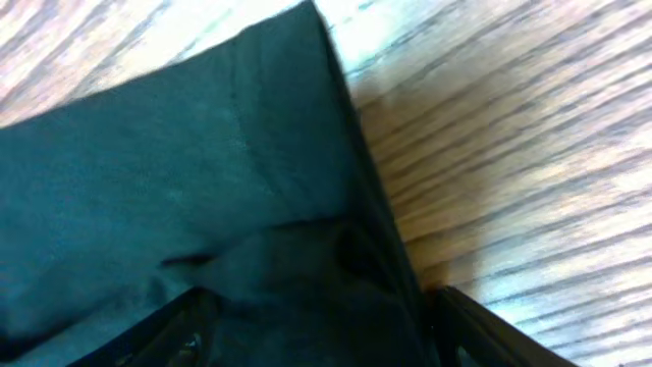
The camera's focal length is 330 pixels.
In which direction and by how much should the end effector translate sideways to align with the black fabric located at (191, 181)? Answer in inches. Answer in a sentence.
The left/right gap between the gripper fingers and the black fabric located at (191, 181) measures 1.5 in left.

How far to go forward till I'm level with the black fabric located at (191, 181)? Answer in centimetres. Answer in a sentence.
Projected onto the approach axis, the distance from the fingertips to the black fabric located at (191, 181) comes to 1.2 cm.

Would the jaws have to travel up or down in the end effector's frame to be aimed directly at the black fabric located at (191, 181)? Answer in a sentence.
In the end effector's frame, the vertical direction toward the black fabric located at (191, 181) is up.

